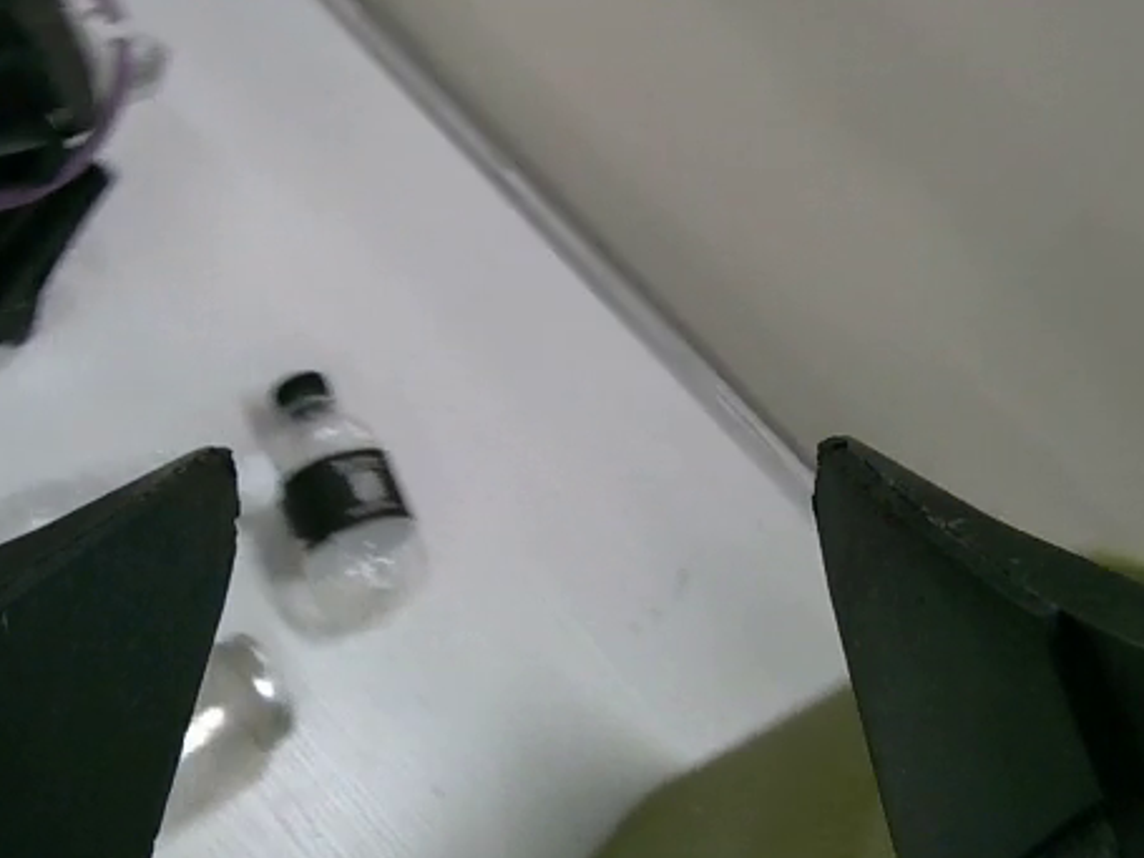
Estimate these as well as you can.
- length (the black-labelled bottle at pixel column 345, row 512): 131 mm
